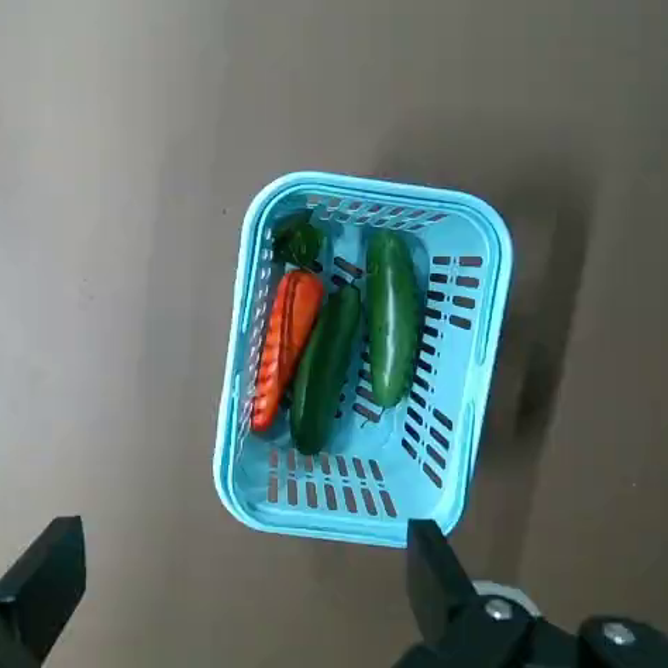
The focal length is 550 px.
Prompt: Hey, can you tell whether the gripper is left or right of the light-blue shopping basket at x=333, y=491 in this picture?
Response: Left

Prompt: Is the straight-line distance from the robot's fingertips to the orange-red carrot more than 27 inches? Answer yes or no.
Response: No

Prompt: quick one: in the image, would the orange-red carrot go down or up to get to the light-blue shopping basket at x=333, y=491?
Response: Down

